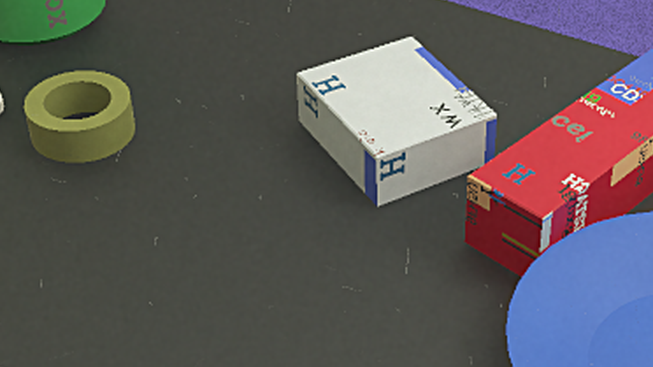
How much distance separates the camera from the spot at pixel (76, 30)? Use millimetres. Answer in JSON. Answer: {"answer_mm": 741}
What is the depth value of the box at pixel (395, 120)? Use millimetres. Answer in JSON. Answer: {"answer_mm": 631}
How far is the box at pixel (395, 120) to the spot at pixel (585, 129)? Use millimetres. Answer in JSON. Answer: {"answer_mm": 90}
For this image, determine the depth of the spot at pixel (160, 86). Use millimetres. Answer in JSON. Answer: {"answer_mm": 709}
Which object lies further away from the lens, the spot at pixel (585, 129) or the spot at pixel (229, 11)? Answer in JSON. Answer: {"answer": "spot at pixel (229, 11)"}
